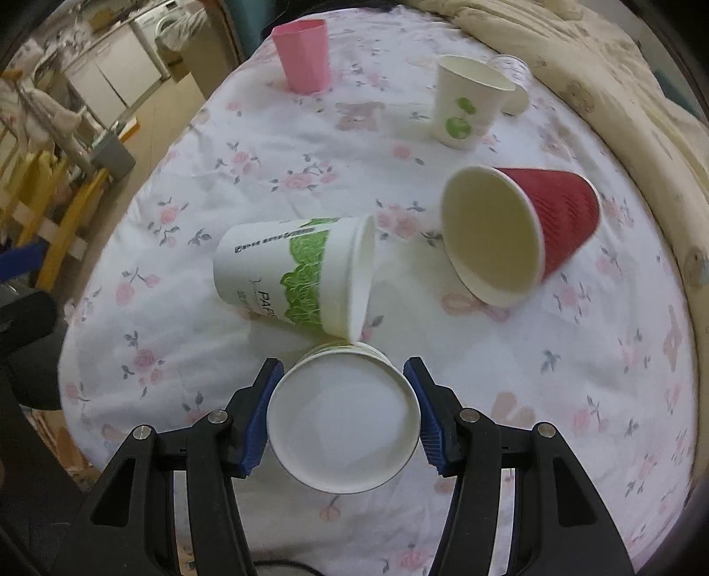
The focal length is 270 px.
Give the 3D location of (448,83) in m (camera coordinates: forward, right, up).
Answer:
(0.156, 0.083, 0.168)

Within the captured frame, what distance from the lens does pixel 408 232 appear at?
7.47 inches

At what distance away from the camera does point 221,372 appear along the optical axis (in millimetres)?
162

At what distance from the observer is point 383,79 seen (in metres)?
0.258

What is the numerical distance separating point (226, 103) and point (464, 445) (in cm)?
37.7

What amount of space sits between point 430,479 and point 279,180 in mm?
248

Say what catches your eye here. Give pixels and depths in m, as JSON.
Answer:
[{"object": "red cup", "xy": [519, 235], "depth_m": 0.115}, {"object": "green-printed paper cup", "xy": [295, 277], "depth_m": 0.123}]

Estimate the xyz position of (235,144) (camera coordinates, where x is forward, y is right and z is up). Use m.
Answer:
(0.232, -0.109, 0.153)

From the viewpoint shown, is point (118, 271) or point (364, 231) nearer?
point (364, 231)

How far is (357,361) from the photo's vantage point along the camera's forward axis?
92 mm

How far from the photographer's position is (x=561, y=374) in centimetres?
14.4

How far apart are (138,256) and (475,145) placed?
32.5cm

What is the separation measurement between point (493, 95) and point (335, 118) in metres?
0.157

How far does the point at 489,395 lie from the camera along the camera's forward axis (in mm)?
148

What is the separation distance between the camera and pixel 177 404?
152 millimetres

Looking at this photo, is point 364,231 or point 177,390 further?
point 177,390

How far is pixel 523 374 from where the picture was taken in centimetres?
14.9

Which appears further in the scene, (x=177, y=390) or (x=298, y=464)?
(x=177, y=390)
